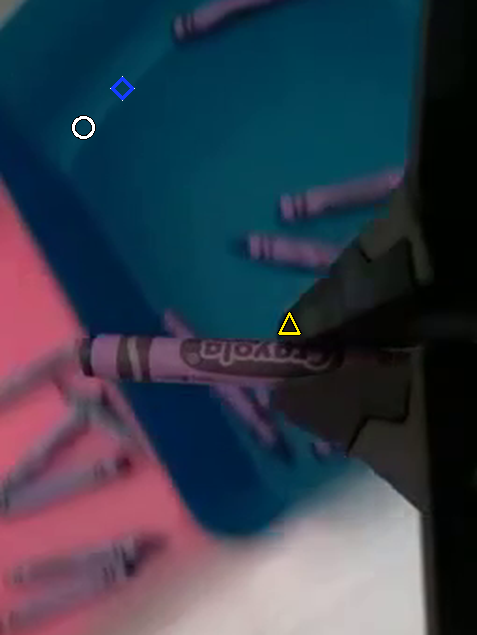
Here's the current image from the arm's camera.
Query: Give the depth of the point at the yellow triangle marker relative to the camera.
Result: It's 3.9 in away.
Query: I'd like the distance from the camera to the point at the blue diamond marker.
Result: Estimated at 13.2 in.
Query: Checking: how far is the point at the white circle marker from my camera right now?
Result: Its depth is about 13.3 in.
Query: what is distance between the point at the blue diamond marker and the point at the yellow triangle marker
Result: 10.7 in
